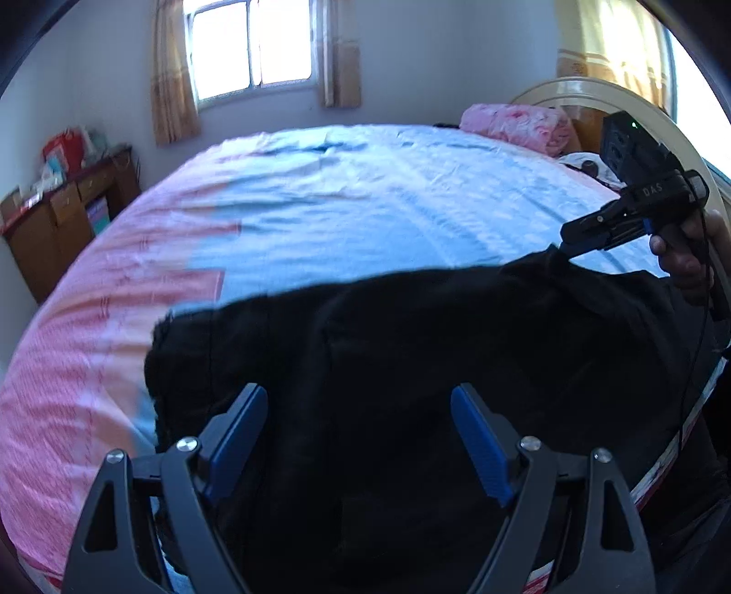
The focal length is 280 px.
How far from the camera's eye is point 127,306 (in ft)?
0.635

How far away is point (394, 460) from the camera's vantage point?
0.103m

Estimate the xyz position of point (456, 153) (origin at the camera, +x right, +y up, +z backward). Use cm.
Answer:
(27.1, 43.3, -63.9)

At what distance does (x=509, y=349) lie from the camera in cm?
14.5

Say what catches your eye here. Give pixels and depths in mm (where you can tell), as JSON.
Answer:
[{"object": "rolled pink blanket", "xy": [516, 124], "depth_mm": 946}, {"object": "wooden cabinet", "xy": [60, 220]}, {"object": "bed", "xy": [366, 192], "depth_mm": 388}, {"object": "black pants", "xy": [389, 366], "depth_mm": 120}]

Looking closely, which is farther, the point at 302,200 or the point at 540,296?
the point at 302,200

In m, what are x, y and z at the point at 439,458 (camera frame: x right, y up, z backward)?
(0.035, -0.062, -0.104)

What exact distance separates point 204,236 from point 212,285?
105 mm

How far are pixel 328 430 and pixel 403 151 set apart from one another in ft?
2.292

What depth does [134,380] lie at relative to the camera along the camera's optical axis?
0.147m

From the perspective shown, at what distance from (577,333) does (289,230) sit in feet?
0.976

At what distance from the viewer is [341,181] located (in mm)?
429

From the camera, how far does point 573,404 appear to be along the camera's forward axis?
0.126 m

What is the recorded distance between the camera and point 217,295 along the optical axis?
215 millimetres

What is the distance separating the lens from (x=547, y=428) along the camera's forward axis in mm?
117

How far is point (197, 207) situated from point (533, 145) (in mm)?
1329

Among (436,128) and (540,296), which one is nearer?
(540,296)

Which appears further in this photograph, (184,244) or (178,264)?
(184,244)
